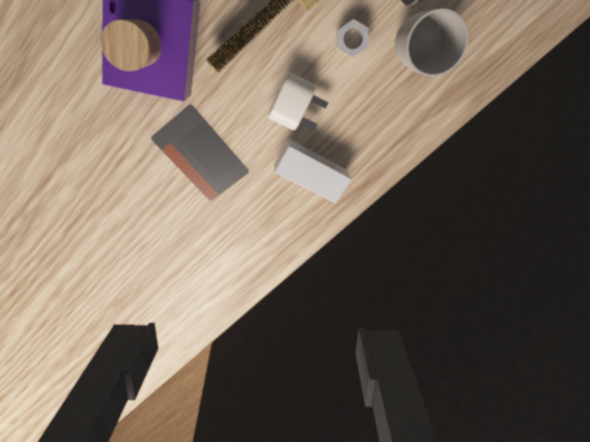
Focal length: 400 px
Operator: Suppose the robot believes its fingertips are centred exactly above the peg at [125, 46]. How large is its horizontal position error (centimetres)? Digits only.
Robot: 13.0
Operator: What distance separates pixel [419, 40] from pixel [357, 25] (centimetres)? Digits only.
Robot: 6.0
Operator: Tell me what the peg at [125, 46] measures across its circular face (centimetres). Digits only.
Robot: 3.3
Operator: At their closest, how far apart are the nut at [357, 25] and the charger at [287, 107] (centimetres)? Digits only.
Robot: 3.5
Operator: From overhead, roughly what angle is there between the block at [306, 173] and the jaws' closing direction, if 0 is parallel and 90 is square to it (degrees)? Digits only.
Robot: 28
